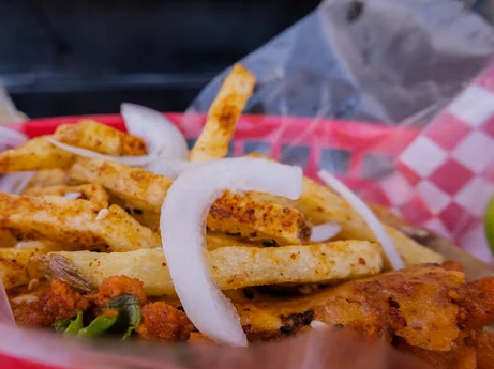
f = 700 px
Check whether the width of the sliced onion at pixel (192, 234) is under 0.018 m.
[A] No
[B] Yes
[A] No
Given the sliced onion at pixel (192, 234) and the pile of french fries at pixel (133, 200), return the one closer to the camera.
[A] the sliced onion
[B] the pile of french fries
[A] the sliced onion
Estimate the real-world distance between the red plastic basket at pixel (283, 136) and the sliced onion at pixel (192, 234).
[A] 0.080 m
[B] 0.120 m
[B] 0.120 m
